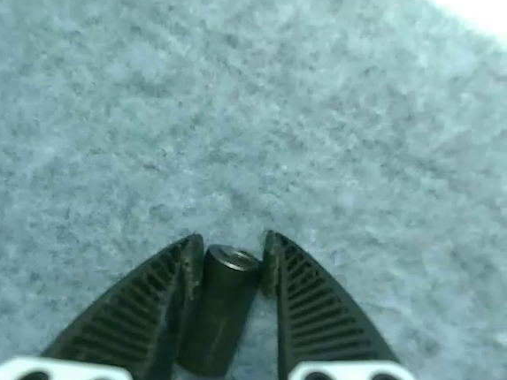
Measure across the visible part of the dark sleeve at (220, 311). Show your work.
True span ≈ 1.5 cm
Edge pixels: (196, 305), (246, 319)
Span in the image = √((246 - 196)² + (319 - 305)²) = 52 px
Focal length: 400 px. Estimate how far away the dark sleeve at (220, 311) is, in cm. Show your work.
Depth = focal length · true span / span in the image = 400 · 1.5 / 52 = 11.5 cm
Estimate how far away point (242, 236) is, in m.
0.121
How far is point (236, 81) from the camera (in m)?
0.116
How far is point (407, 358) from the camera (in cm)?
11.9
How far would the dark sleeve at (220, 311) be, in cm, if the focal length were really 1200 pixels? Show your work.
Depth = focal length · true span / span in the image = 1200 · 1.5 / 52 = 34.6 cm
